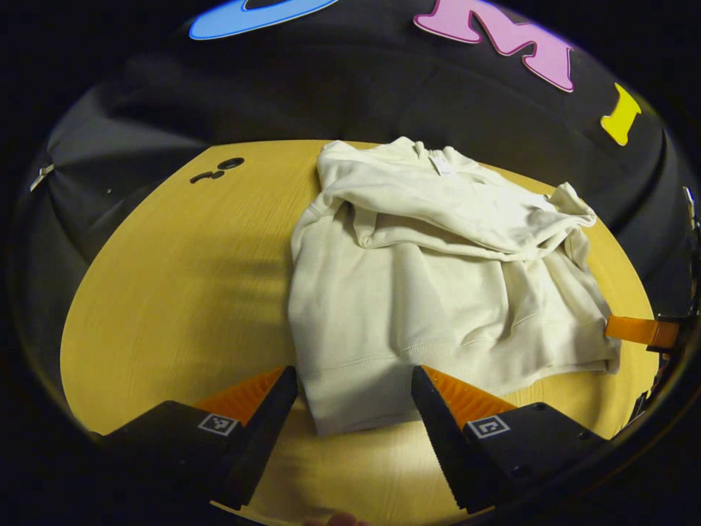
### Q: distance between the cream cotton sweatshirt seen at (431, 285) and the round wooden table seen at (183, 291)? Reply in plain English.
The estimated distance from the round wooden table seen at (183, 291) to the cream cotton sweatshirt seen at (431, 285) is 0.243 m.

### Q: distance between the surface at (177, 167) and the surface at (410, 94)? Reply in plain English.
The estimated distance from the surface at (410, 94) to the surface at (177, 167) is 0.580 m.

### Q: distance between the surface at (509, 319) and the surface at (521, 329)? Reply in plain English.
The estimated distance from the surface at (521, 329) to the surface at (509, 319) is 0.018 m.

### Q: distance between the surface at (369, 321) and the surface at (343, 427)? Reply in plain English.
The estimated distance from the surface at (343, 427) to the surface at (369, 321) is 0.094 m.

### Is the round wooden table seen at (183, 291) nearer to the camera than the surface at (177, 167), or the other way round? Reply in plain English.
Of the two, the surface at (177, 167) and the round wooden table seen at (183, 291), the one nearest the camera is the round wooden table seen at (183, 291).

